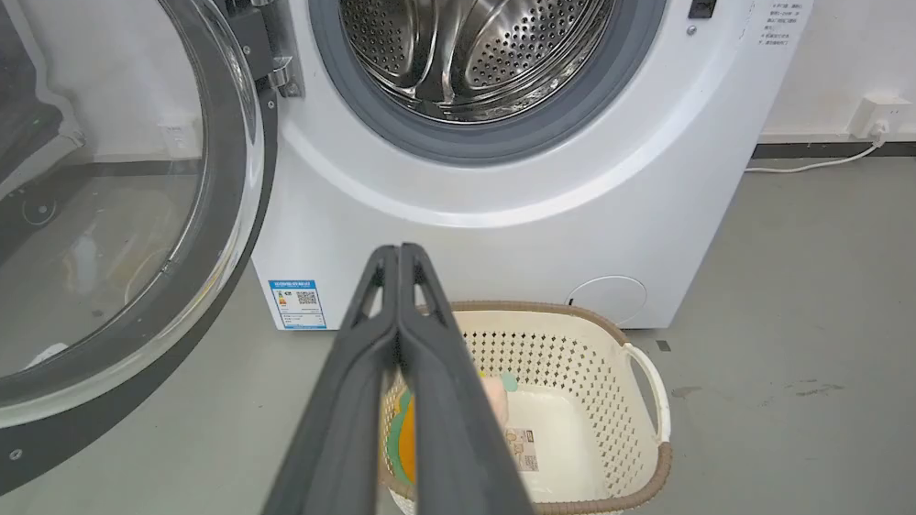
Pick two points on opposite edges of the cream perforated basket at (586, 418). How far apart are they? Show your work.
True size ≈ 24.0 cm
Opposite edges: (539, 304), (625, 510)
Size in pixels = √((625 - 539)² + (510 - 304)²) = 223 px
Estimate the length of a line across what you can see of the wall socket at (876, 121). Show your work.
True size ≈ 10.1 cm
Opposite edges: (868, 137), (890, 94)
Size in pixels = √((890 - 868)² + (137 - 94)²) = 48 px
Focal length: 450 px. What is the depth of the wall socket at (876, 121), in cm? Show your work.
Depth = focal length × true size / size in pixels = 450 × 10.1 / 48 = 94.7 cm
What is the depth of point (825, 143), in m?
1.03
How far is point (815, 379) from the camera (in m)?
0.62
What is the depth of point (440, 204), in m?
0.56
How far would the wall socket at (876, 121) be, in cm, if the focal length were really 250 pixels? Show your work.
Depth = focal length × true size / size in pixels = 250 × 10.1 / 48 = 52.6 cm
